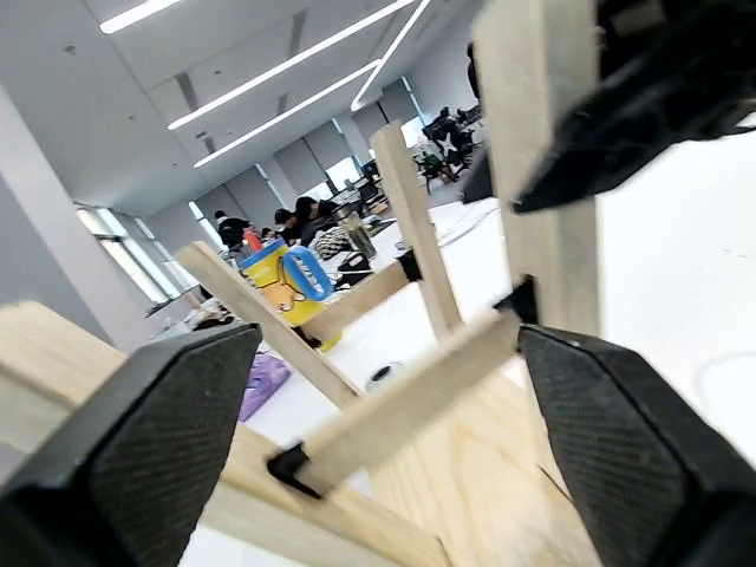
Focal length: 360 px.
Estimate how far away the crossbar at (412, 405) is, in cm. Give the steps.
Physical span ≈ 2.8 cm
Opposite edges: (392, 376), (426, 425)
Apparent span = √((426 − 392)² + (425 − 376)²) = 60 px
Distance from the camera = focal length × physical span / apparent span = 360 × 2.8 / 60 = 16.8 cm
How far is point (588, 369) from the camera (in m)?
0.068
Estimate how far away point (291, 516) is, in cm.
13.3
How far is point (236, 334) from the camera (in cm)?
8.7
